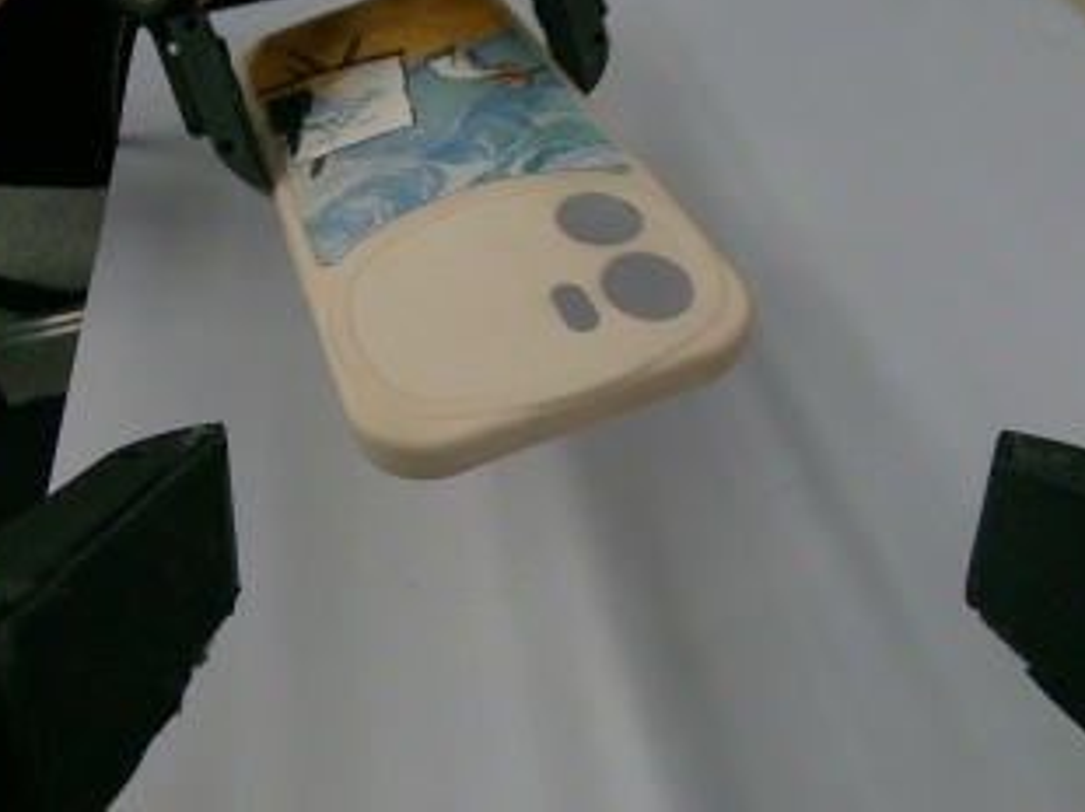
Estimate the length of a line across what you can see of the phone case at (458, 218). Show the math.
Physical size: about 7.3 cm
Opposite edges: (302, 276), (630, 155)
Apparent size = sqrt((630 - 302)^2 + (276 - 155)^2) = 350 px
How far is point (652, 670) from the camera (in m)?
0.22
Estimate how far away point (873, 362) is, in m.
0.27
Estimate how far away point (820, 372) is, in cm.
27.0
